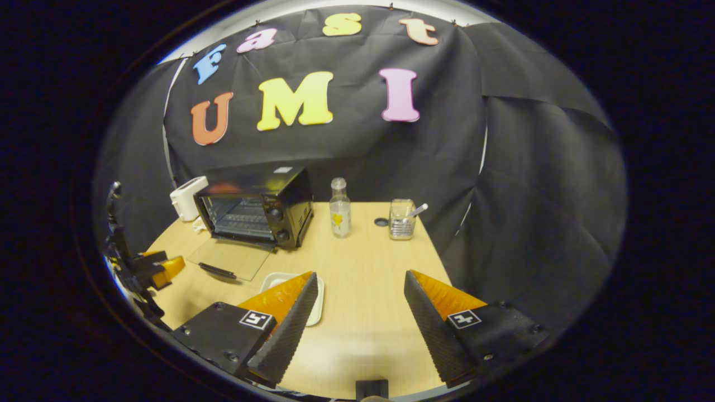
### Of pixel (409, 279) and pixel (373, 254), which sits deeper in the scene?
pixel (373, 254)

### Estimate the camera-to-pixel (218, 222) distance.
48 cm

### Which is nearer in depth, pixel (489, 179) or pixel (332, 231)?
pixel (332, 231)

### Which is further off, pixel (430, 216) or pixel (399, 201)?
pixel (430, 216)

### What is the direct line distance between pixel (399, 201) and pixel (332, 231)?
24 cm

